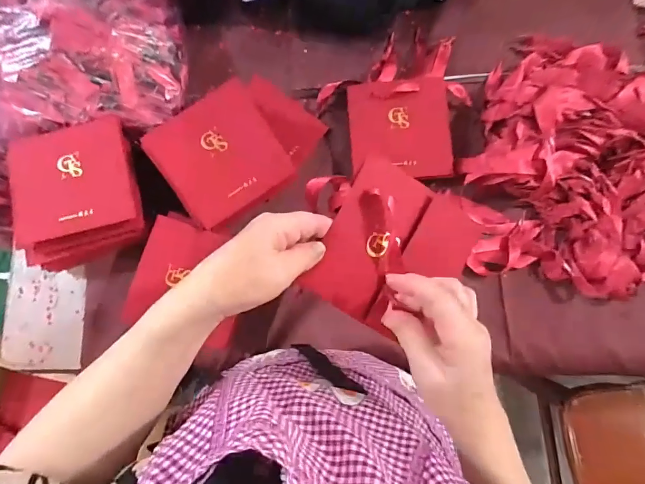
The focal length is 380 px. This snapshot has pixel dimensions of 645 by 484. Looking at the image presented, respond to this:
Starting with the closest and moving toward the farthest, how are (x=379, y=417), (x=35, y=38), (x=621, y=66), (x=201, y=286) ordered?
1. (x=201, y=286)
2. (x=379, y=417)
3. (x=35, y=38)
4. (x=621, y=66)

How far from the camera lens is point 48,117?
19.51 inches

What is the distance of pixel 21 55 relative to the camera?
47.4 cm

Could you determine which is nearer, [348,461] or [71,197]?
[348,461]

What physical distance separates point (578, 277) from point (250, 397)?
0.482 meters

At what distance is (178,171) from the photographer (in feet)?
1.621

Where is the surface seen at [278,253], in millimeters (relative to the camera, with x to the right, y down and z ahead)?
(-33, 9, 291)

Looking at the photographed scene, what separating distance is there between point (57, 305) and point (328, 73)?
533 millimetres

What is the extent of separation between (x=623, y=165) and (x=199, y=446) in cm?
60.8

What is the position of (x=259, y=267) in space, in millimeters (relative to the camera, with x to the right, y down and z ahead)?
(-46, 19, 279)

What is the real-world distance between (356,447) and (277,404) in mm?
74

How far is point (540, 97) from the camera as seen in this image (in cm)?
51.0

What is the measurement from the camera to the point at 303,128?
22.38 inches

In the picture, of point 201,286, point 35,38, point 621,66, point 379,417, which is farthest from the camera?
point 621,66

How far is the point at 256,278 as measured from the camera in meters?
0.279

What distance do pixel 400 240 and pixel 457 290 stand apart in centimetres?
7.0

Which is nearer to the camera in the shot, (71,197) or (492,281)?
(71,197)

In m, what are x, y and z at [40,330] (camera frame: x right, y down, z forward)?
(-0.403, 0.127, 0.546)

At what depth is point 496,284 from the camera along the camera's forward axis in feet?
1.790

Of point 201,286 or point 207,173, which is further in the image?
point 207,173

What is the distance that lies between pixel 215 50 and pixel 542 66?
0.496 m

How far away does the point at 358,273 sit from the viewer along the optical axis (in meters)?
0.337

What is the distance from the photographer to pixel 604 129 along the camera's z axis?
536 mm
